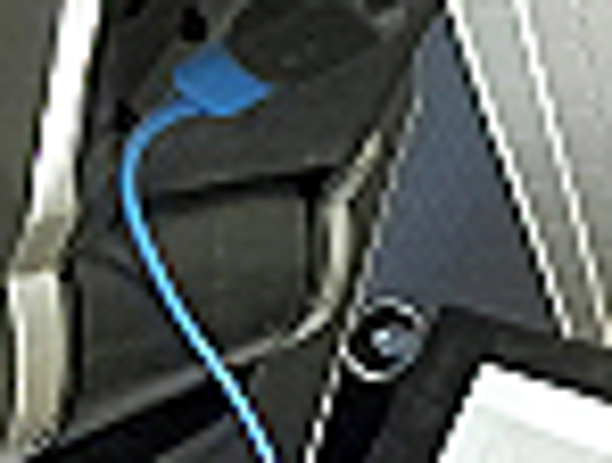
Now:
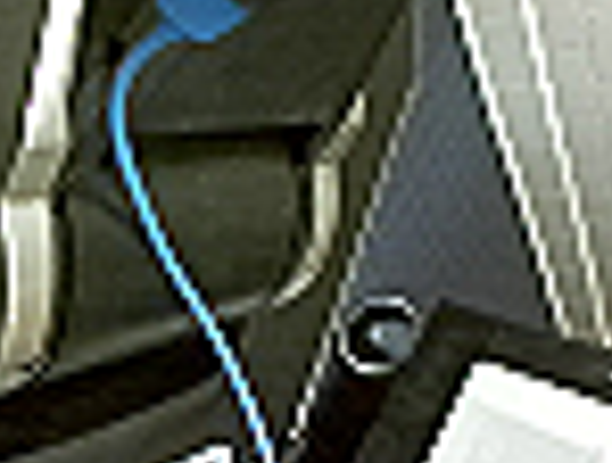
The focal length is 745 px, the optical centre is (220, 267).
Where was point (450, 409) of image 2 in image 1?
[459, 411]
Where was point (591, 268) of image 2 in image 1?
[591, 265]
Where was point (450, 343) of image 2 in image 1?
[455, 348]
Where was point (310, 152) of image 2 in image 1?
[325, 192]
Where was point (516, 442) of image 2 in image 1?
[526, 447]
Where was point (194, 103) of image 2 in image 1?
[207, 157]
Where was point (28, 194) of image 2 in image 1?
[37, 265]
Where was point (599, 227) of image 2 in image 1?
[599, 226]
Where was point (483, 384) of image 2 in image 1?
[488, 384]
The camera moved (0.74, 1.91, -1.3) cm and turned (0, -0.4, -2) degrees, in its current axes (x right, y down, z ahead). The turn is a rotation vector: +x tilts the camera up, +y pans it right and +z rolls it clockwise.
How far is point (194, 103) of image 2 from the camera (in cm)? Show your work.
In image 1: (207, 157)
Lens distortion: small
Corrected for the turn = (207, 157) rotated by (0, 0.4, 2) degrees = (216, 157)
Parallax in y = 157 - 103 = 54 px
Pixels from centre = 157 - 267 = -110 px
Depth = (focal length × move down - pixels from centre × move ahead) / parallax = (745 × 1.91 - (-110) × (-1.3)) / 54 = (1422.95 - 143) / 54 = 1279.95 / 54 = 23.7 cm
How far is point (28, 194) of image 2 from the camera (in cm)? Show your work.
In image 1: (37, 265)
Lens distortion: small
Corrected for the turn = (37, 265) rotated by (0, 0.4, 2) degrees = (43, 259)
Parallax in y = 259 - 194 = 65 px
Pixels from centre = 259 - 267 = -8 px
Depth = (focal length × move down - pixels from centre × move ahead) / parallax = (745 × 1.91 - (-8) × (-1.3)) / 65 = (1422.95 - 10.4) / 65 = 1412.55 / 65 = 21.7 cm
